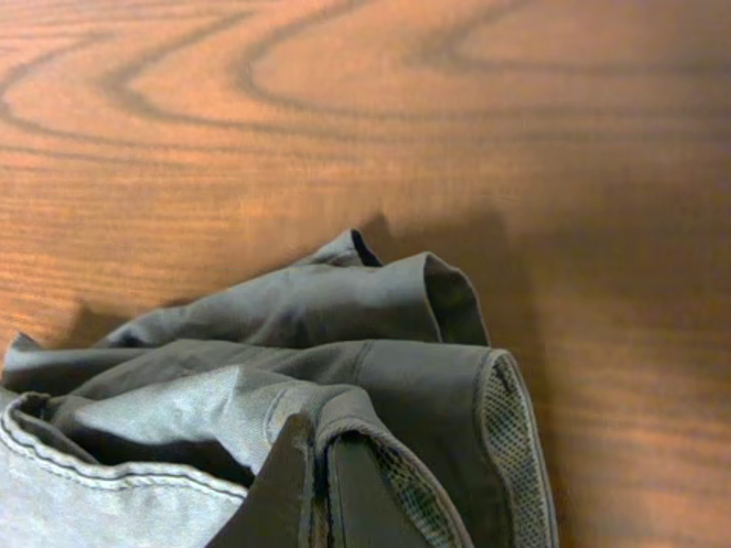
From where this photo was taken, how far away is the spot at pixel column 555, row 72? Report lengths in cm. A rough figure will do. Approx. 22 centimeters
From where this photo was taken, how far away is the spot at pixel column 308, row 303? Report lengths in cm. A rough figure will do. Approx. 22 centimeters
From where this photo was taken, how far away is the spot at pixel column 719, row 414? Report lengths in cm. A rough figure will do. Approx. 18 centimeters
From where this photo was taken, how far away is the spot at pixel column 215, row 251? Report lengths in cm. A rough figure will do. Approx. 25 centimeters
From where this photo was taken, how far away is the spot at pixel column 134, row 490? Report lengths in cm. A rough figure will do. Approx. 19 centimeters
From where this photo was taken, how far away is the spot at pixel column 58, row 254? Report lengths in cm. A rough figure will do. Approx. 28 centimeters
